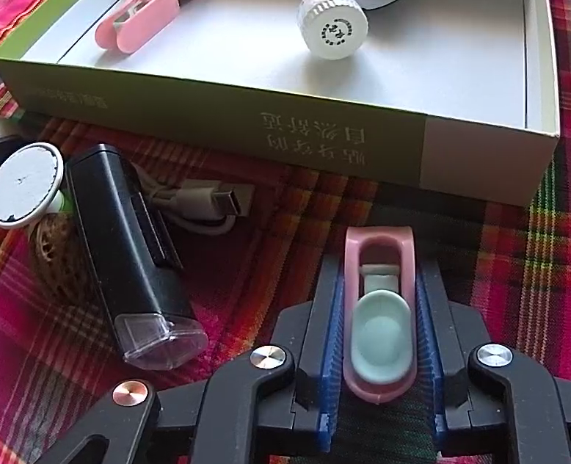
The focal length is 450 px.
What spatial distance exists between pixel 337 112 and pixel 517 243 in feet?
0.22

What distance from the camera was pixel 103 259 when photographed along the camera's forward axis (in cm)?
11.5

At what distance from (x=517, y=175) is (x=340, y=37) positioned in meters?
0.09

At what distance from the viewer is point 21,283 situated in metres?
0.15

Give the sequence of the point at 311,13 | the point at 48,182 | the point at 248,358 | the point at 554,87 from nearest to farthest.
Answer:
the point at 248,358 → the point at 554,87 → the point at 48,182 → the point at 311,13

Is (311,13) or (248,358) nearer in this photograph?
(248,358)

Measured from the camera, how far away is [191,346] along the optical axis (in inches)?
4.49

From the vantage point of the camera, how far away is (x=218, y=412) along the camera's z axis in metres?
0.07

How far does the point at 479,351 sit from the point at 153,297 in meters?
0.08

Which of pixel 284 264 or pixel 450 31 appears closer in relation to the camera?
pixel 284 264

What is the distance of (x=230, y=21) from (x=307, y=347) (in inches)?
6.92

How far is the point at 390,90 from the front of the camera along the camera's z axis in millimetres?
165

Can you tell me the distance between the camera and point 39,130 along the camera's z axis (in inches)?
7.60

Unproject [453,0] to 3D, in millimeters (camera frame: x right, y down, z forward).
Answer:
(80, -112, 188)

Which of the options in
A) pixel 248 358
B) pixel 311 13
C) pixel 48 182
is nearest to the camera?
pixel 248 358

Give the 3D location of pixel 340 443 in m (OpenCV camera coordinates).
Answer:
(0.012, 0.056, 0.110)

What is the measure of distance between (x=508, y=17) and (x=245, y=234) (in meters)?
0.16

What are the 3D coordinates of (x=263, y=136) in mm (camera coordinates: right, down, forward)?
(-7, -31, 145)

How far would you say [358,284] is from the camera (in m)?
0.11

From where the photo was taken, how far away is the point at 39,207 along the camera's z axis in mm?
127

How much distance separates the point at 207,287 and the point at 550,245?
10.7 cm

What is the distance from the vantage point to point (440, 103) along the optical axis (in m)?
0.16
